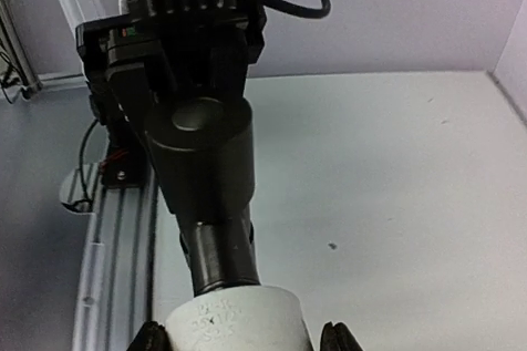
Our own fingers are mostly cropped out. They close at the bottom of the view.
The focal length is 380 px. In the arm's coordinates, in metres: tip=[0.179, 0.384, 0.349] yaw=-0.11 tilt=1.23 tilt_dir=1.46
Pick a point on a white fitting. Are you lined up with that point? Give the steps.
White fitting: pixel (241, 334)
Where the gripper would land if it went straight down: (268, 339)
Offset right in the image ≈ -0.007 m
Offset up in the image ≈ -0.004 m
Image right, in the arm's axes = (cos(yaw), sin(yaw)) = (cos(-0.11), sin(-0.11)) = (0.994, -0.110)
Image up, in the arm's axes = (-sin(yaw), cos(yaw)) = (0.110, 0.994)
Move = offset right × image right + offset up × image up = -0.007 × (0.994, -0.110) + (-0.004) × (0.110, 0.994) = (-0.007, -0.003) m
Goal = tip + move = (0.179, 0.384) + (-0.007, -0.003) = (0.172, 0.381) m
Distance to move = √((-0.007)² + (-0.003)²) = 0.008 m
Lined up (within 0.02 m)? 0.008 < 0.02, so yes
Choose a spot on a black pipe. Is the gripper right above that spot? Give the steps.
Black pipe: pixel (204, 172)
Where the gripper would land if it went straight down: (268, 339)
Offset right in the image ≈ -0.017 m
Offset up in the image ≈ 0.036 m
Image right, in the arm's axes = (cos(yaw), sin(yaw)) = (cos(-0.11), sin(-0.11)) = (0.994, -0.110)
Image up, in the arm's axes = (-sin(yaw), cos(yaw)) = (0.110, 0.994)
Move = offset right × image right + offset up × image up = -0.017 × (0.994, -0.110) + 0.036 × (0.110, 0.994) = (-0.013, 0.038) m
Goal = tip + move = (0.179, 0.384) + (-0.013, 0.038) = (0.166, 0.422) m
Distance to move = √((-0.013)² + 0.038²) = 0.040 m
Lined up (within 0.02 m)? 0.040 ≥ 0.02, so no
